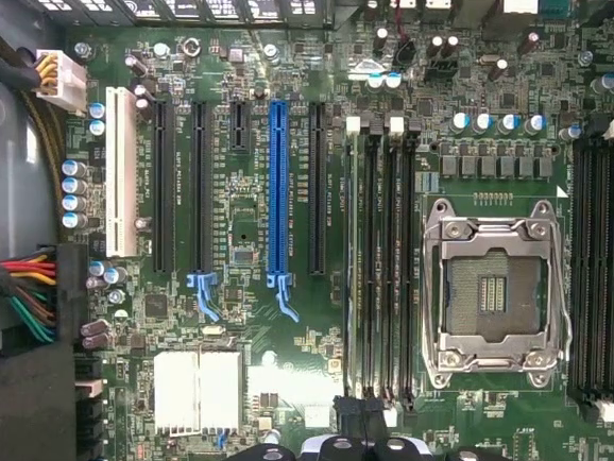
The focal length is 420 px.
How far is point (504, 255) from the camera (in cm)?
22.7
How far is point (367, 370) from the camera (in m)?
0.23
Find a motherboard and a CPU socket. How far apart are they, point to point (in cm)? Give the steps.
Motherboard: at (388, 208), depth ≈ 22.8 cm
CPU socket: at (494, 303), depth ≈ 22.9 cm
Offset across the image ≈ 7.8 cm
Depth offset = 22.9 − 22.8 = 0.1 cm
Distance = √(offset across the image² + depth offset²) = √(7.8² + 0.1²) = 7.8 cm
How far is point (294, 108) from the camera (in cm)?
22.7
